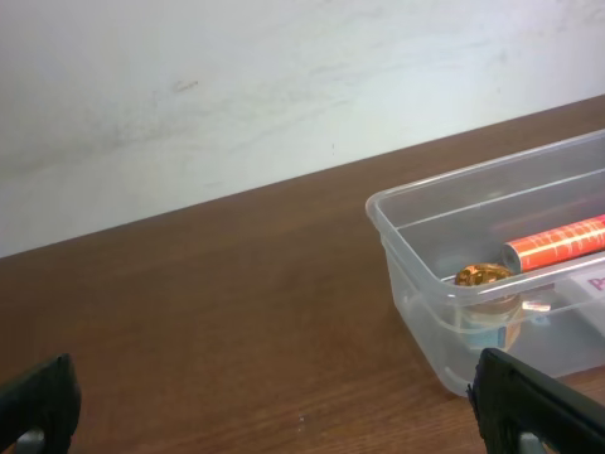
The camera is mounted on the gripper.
closest to cam between point (x=5, y=42) and point (x=34, y=399)? Answer: point (x=34, y=399)
Is point (x=599, y=333) nearer than 56 cm to the camera or not? (Y/N) Answer: Y
how far away is point (x=477, y=104) from the camera in this shot
(in cm) Roughly is fine. Answer: 63 cm
camera to point (x=145, y=32) distance pls
(in cm) Roughly is fine. Answer: 51 cm
How far is point (x=145, y=32) from point (x=599, y=333) in cm? Roughly is fine. Answer: 55 cm
Which is further off, point (x=403, y=357) or point (x=250, y=111)? Answer: point (x=250, y=111)
